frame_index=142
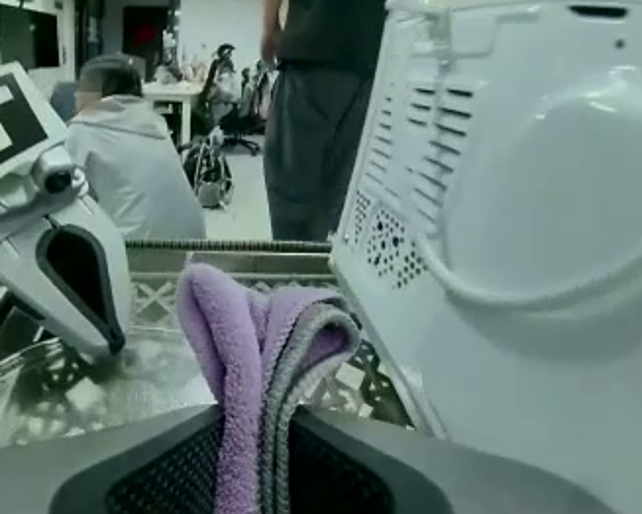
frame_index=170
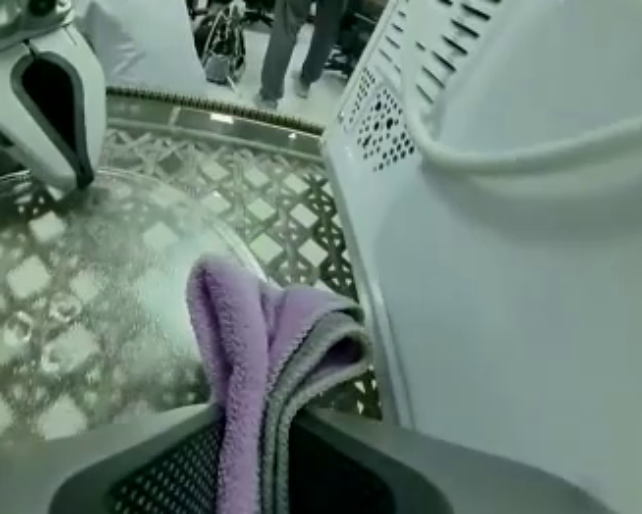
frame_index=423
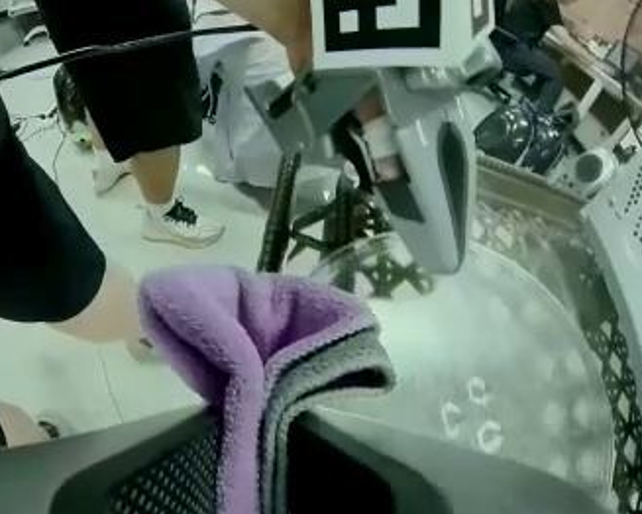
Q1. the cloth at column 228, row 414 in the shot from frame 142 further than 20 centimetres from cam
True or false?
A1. False.

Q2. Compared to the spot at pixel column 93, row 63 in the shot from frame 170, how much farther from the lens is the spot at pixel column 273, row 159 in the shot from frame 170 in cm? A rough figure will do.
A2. 15 centimetres.

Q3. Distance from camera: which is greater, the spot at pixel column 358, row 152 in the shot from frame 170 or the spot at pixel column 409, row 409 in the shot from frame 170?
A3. The spot at pixel column 358, row 152 in the shot from frame 170.

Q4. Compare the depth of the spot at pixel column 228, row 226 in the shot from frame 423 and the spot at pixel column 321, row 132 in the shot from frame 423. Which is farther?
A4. The spot at pixel column 228, row 226 in the shot from frame 423.

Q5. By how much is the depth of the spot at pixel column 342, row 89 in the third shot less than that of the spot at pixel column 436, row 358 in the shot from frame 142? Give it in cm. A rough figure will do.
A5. 4 centimetres.

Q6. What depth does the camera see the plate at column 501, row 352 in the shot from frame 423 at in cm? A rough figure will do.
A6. 20 centimetres.

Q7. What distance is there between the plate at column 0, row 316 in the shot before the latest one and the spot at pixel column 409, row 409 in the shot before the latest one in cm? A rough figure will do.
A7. 23 centimetres.

